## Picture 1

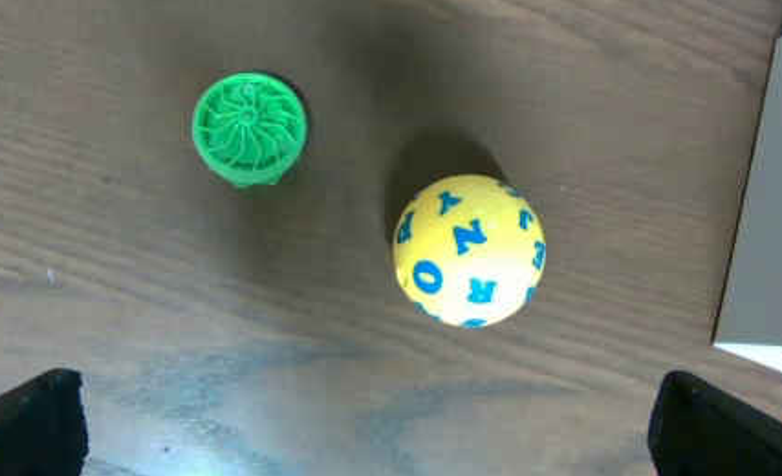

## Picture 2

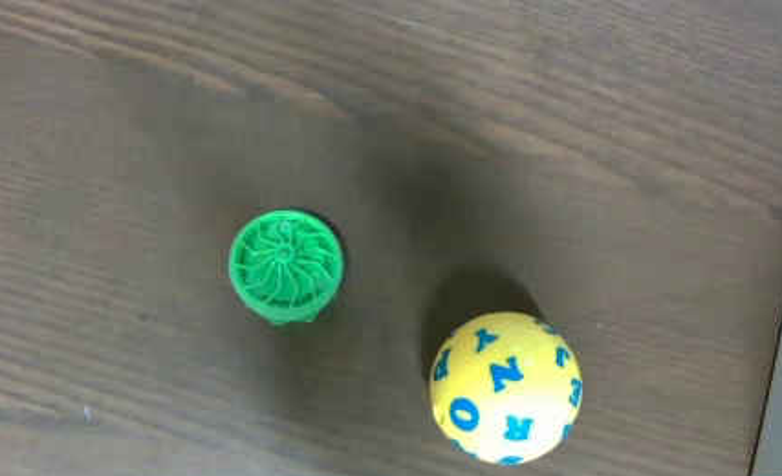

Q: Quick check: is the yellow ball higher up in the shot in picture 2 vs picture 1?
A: no
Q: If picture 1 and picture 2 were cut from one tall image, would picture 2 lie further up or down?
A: up
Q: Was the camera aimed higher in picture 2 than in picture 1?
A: yes
